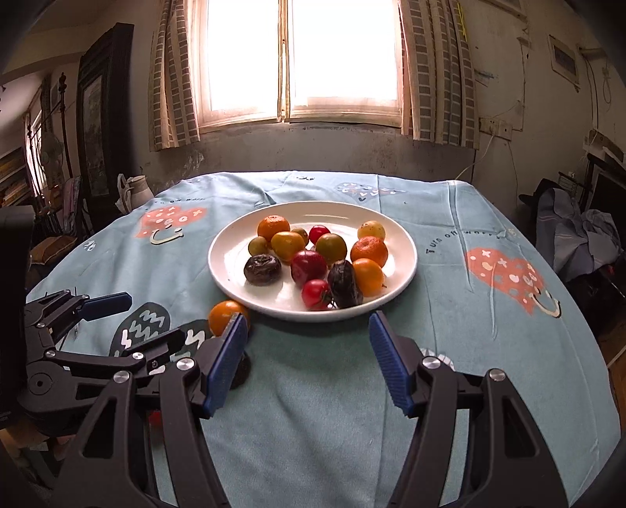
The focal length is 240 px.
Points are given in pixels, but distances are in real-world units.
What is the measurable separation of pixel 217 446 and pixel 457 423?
0.574 feet

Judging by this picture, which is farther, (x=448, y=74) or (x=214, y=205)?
(x=448, y=74)

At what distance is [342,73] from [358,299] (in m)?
1.084

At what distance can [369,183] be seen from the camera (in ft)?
1.823

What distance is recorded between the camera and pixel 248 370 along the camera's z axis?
181 mm

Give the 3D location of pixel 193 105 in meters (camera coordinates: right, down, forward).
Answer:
(-0.585, -0.751, 0.928)

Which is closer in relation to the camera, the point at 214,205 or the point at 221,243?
the point at 221,243

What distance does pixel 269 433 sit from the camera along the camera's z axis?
0.136 m

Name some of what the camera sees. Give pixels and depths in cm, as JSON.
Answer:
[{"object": "white plate", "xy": [231, 274], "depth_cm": 27.8}, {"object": "orange fruit", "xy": [223, 315], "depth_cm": 19.5}]

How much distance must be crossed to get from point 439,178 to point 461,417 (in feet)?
3.653

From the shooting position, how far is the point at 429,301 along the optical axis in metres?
0.227

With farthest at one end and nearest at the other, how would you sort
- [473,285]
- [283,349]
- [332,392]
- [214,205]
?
[214,205] > [473,285] > [283,349] > [332,392]

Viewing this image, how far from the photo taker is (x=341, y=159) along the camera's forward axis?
1060 millimetres

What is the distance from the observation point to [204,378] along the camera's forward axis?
0.070 metres

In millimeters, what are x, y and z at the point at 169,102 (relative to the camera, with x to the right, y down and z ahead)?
(-724, -790, 901)

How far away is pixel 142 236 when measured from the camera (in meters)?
0.368

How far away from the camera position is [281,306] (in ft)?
0.787

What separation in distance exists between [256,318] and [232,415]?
103 millimetres
